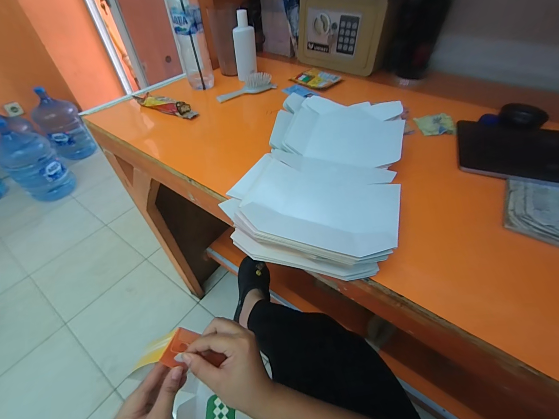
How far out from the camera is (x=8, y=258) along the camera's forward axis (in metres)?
1.316

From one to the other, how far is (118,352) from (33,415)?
0.288 metres

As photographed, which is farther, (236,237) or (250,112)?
(250,112)

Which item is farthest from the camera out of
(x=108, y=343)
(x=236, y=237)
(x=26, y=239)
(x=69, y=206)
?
(x=69, y=206)

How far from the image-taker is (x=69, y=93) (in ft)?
5.501

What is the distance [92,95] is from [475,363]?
7.645 ft

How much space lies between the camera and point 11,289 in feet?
3.898

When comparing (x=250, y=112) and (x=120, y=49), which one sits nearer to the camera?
(x=250, y=112)

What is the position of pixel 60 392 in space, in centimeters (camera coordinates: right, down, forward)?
(-78.3, 65.2, 91.1)

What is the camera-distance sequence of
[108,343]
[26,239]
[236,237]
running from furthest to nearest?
[26,239]
[108,343]
[236,237]

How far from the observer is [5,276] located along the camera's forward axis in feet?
4.168

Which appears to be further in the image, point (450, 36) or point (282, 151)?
point (450, 36)

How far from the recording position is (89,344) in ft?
3.339

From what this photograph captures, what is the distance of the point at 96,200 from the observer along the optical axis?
64.24 inches

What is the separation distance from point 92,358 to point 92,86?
1708 mm

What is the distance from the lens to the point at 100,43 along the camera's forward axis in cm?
170.1

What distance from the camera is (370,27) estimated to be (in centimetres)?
60.2

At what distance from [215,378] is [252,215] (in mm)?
186

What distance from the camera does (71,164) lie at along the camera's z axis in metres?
1.838

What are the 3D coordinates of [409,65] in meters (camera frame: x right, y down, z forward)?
(0.346, -0.384, 0.681)

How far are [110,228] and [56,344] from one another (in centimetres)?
59.0

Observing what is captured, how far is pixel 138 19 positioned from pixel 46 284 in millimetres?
1935

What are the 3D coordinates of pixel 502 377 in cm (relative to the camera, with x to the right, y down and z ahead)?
(22.5, 16.9, 25.7)
